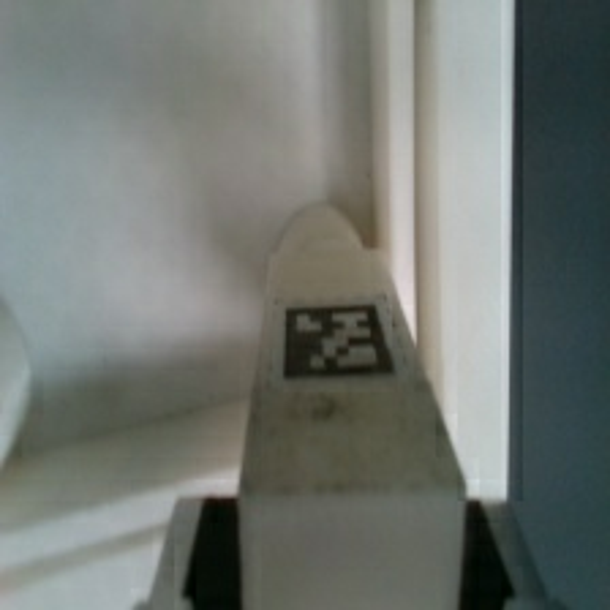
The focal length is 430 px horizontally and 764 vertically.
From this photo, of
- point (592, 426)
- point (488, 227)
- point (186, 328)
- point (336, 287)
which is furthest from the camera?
point (592, 426)

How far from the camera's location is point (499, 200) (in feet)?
0.392

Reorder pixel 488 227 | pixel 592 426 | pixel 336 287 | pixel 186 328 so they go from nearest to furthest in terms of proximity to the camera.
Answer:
pixel 336 287 < pixel 488 227 < pixel 186 328 < pixel 592 426

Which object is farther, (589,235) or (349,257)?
(589,235)

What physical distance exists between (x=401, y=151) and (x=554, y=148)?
68 millimetres

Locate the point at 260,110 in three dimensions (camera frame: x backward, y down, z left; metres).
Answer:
(-0.137, -0.034, 0.016)

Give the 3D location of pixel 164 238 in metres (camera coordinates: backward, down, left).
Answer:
(-0.141, -0.011, 0.047)

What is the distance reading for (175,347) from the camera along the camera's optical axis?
14.8 cm

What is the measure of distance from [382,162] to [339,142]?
23mm

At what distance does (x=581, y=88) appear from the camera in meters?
0.144

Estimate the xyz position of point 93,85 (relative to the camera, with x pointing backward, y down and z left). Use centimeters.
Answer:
(-13.2, -3.7, 6.6)

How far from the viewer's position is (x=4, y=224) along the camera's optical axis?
0.136m

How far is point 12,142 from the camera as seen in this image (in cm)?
13.3

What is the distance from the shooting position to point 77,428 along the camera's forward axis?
14.9 cm

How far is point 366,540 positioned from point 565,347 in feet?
0.439

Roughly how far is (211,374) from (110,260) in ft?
0.128

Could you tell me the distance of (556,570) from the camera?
180 mm

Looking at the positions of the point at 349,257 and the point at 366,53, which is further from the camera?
the point at 366,53

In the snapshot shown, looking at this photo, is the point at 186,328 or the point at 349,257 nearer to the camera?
the point at 349,257

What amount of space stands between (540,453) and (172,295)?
0.469 feet

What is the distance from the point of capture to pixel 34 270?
139mm

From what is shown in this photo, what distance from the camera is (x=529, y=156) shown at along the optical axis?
0.483 feet

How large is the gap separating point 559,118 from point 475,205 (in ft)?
0.166
